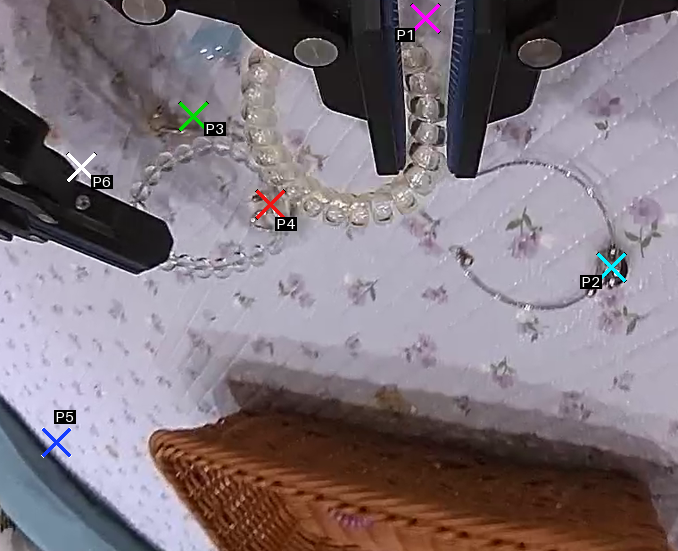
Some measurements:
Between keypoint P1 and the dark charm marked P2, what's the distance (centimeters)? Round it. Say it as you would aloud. Nine centimetres.
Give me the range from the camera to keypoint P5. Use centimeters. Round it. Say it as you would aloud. Sixty-six centimetres.
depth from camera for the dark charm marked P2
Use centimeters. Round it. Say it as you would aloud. Fifteen centimetres.
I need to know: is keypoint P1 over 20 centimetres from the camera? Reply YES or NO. NO.
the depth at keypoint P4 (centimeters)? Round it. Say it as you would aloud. Twenty-two centimetres.
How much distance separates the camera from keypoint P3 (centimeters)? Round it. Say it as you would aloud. Twenty-one centimetres.
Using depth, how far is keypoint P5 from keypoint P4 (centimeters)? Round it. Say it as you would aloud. Sixty-two centimetres.
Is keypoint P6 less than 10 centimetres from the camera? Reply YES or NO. NO.
